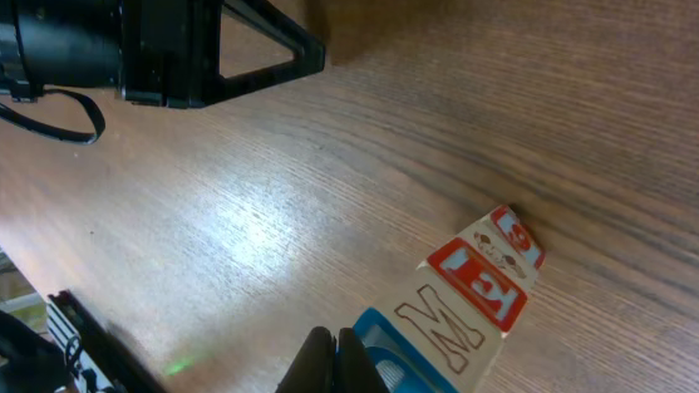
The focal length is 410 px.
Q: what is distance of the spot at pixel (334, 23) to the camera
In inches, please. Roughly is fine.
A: 9 inches
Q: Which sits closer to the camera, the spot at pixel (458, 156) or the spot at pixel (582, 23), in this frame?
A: the spot at pixel (582, 23)
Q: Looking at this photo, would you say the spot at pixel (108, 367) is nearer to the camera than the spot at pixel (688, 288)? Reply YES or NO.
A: NO
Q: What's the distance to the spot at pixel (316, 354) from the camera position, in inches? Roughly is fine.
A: 3 inches
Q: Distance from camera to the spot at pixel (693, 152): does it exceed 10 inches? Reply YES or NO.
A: NO
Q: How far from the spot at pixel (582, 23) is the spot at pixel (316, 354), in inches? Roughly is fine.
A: 7 inches
